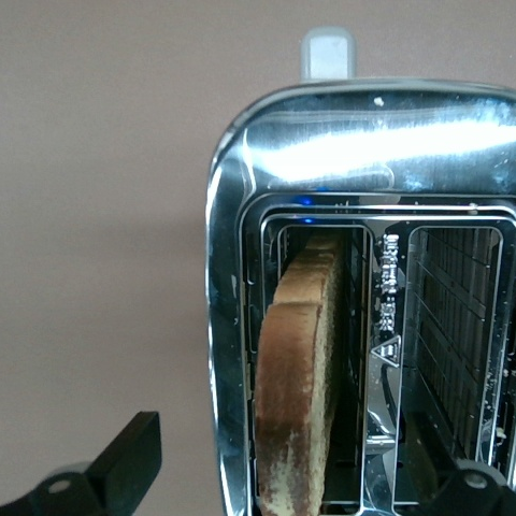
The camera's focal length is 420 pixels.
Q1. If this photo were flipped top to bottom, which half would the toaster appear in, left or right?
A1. right

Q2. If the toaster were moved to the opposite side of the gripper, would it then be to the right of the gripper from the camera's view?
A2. no

